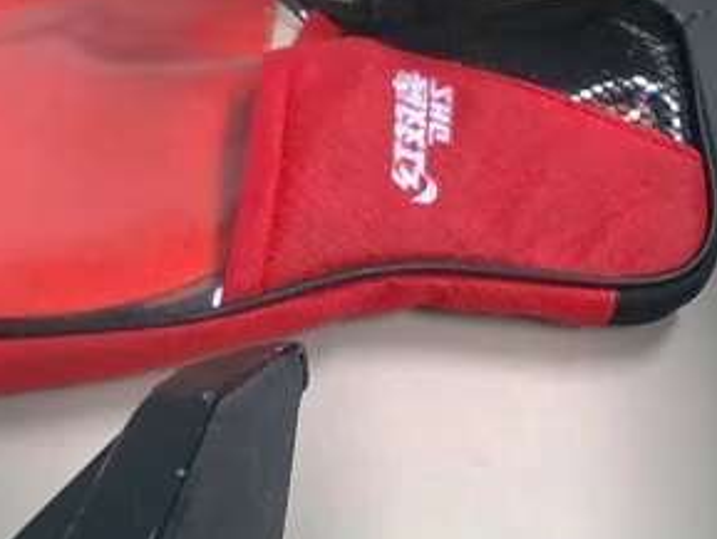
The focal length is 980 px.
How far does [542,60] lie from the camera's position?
0.26 metres

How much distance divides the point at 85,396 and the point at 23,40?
10.0 centimetres

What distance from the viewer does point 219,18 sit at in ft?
0.88

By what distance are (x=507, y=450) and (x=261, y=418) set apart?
0.13 metres

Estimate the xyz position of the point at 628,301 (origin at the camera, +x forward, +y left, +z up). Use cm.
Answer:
(22.0, -6.3, -0.7)

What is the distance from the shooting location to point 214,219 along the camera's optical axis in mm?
225

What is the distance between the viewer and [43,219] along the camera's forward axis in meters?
0.22

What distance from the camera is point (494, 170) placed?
0.753 feet

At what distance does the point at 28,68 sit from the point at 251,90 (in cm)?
5.3

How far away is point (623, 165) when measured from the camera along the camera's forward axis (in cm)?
23.7

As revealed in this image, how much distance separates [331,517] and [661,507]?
70 mm

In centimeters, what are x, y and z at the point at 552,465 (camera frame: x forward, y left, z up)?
(20.8, -4.2, -4.3)

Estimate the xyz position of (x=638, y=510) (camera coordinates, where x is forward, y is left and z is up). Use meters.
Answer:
(0.202, -0.060, -0.051)

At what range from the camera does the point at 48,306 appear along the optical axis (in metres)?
0.20

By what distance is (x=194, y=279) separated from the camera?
0.697 feet

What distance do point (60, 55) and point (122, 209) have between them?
53mm

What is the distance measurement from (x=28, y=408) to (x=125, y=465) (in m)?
0.13

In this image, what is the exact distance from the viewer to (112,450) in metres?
0.08
